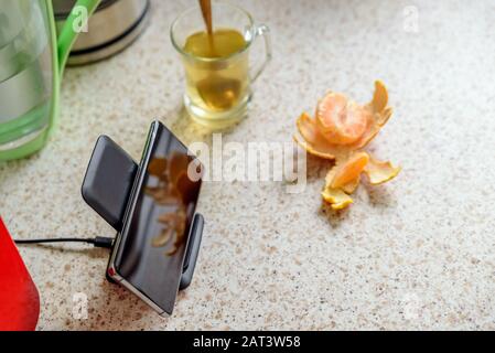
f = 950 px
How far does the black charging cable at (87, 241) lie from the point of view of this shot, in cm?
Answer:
roughly 81.1cm
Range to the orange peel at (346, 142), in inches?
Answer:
roughly 33.5in
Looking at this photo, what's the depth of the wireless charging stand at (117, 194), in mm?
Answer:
roughly 738mm
